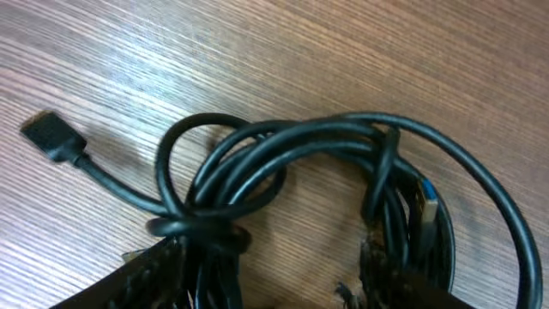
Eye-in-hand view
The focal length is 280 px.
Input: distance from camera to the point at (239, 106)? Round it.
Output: roughly 14 cm
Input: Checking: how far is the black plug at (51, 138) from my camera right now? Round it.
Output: roughly 13 cm
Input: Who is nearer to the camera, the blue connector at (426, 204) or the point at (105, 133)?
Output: the blue connector at (426, 204)
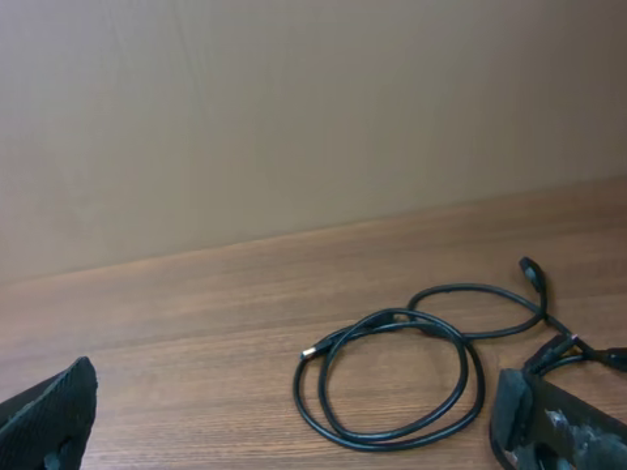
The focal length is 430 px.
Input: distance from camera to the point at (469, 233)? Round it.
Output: roughly 53 cm
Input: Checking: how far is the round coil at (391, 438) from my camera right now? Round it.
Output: roughly 29 cm
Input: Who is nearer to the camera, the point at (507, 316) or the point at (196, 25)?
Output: the point at (507, 316)
